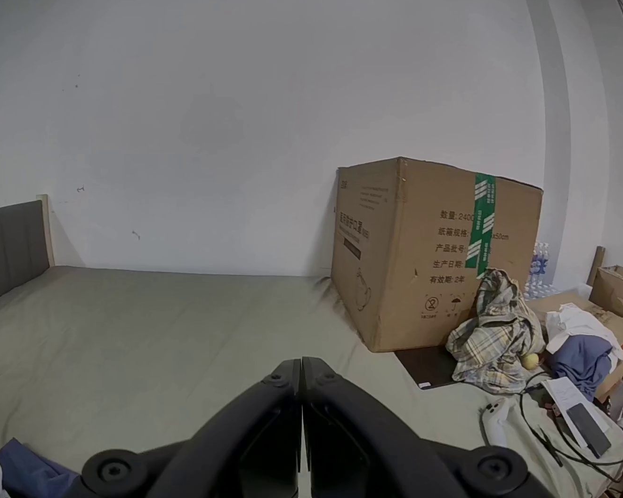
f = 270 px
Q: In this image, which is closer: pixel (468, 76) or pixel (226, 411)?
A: pixel (226, 411)
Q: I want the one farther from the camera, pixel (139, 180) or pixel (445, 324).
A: pixel (139, 180)
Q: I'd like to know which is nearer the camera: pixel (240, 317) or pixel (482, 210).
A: pixel (482, 210)
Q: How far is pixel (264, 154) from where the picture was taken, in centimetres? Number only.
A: 107.8
